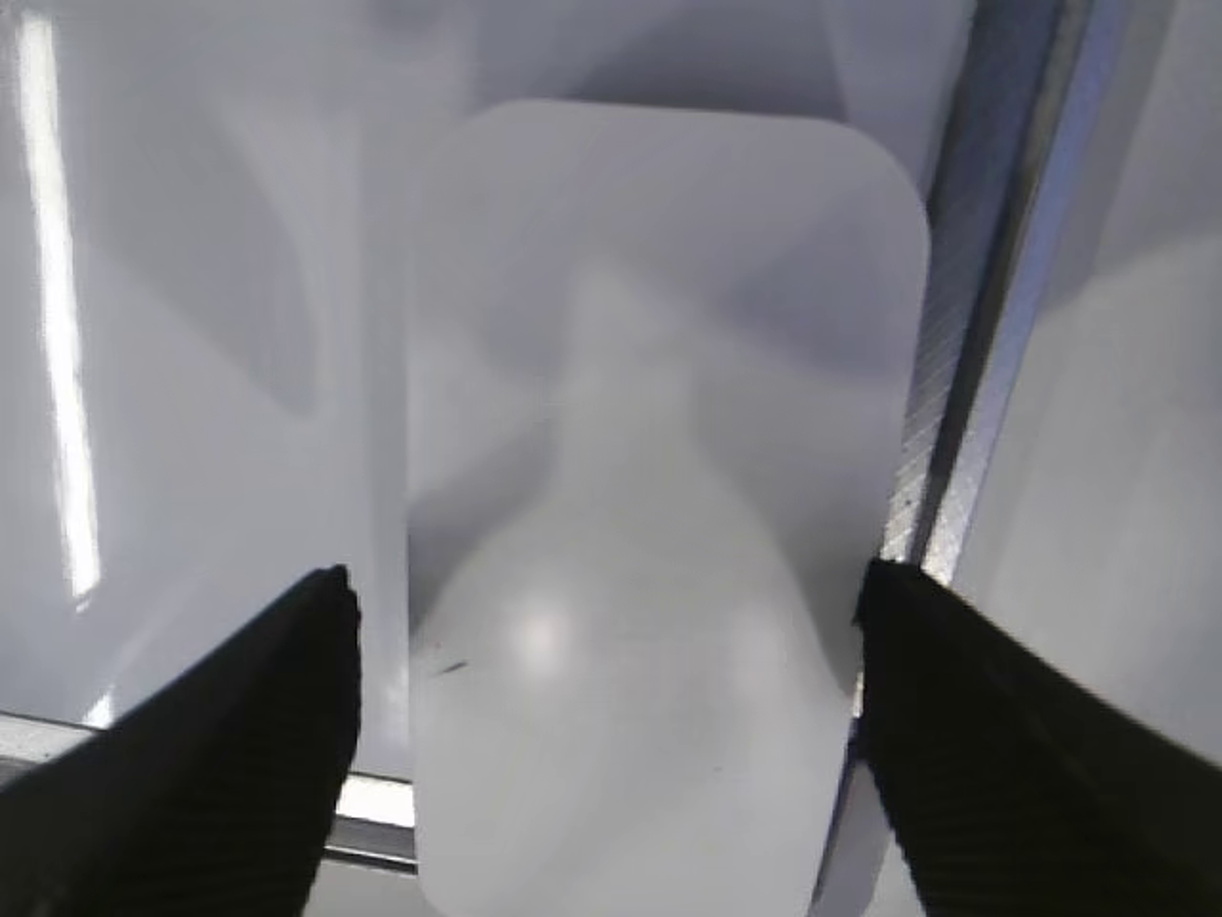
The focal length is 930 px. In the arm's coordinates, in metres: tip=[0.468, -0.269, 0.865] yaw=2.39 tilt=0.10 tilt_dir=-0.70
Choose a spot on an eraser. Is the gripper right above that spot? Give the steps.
Eraser: at (659, 518)
Going straight down, the gripper lands at: (611, 582)
Error right in the picture ~ 0.007 m
Error up in the picture ~ 0.009 m
Picture right, in the arm's axes = (cos(yaw), sin(yaw)) = (cos(2.39), sin(2.39)) = (-0.731, 0.683)
Picture up, in the arm's axes = (-sin(yaw), cos(yaw)) = (-0.683, -0.731)
Move = error right * picture right + error up * picture up = 0.007 * (-0.731, 0.683) + 0.009 * (-0.683, -0.731) = (-0.011, -0.002) m
Target = tip + move = (0.468, -0.269) + (-0.011, -0.002) = (0.457, -0.271) m
Distance to move = sqrt((-0.011)**2 + (-0.002)**2) = 0.011 m
Lined up (within 0.02 m)? 0.011 < 0.02, so yes
